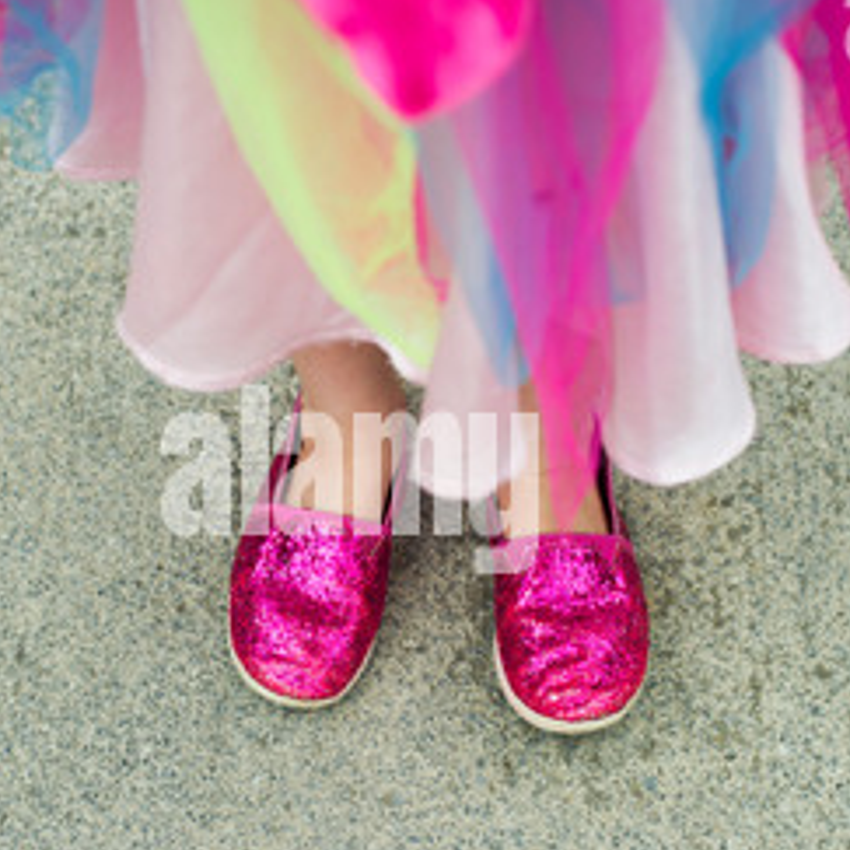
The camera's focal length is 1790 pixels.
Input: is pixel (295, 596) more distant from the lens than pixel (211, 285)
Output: Yes.
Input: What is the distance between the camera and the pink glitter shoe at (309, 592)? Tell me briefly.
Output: Approximately 75.0 cm.
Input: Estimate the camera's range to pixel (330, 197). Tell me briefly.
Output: I'd estimate 53.5 cm.
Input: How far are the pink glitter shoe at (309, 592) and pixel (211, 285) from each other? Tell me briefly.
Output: 17.8 cm or so.
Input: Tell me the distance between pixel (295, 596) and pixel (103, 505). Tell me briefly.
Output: About 11.5 cm.
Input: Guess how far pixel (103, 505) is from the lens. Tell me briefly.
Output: Close to 81.2 cm.
